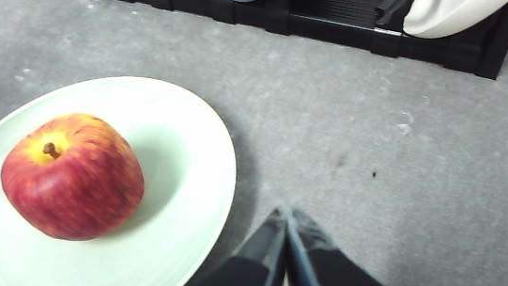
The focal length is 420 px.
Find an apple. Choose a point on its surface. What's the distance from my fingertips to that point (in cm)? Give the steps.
Where the fingertips would meet: at (286, 217), depth ~ 13.4 cm
Apple: at (71, 176), depth ~ 22.7 cm
Ahead = object depth - fingertip depth = 22.7 - 13.4 = 9.3 cm
Right of the fingertips ~ -11.5 cm
Down from the fingertips ~ -0.4 cm
Total distance = sqrt(ahead**2 + right**2 + down**2) = sqrt(9.3**2 + (-11.5)**2 + (-0.4)**2) = 14.8 cm
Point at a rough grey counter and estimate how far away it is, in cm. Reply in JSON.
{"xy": [402, 174], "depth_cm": 28.8}
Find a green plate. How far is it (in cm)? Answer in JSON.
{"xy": [181, 193], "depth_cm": 28.8}
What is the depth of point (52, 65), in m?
0.382
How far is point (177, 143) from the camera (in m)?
0.312
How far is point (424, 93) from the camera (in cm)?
32.9
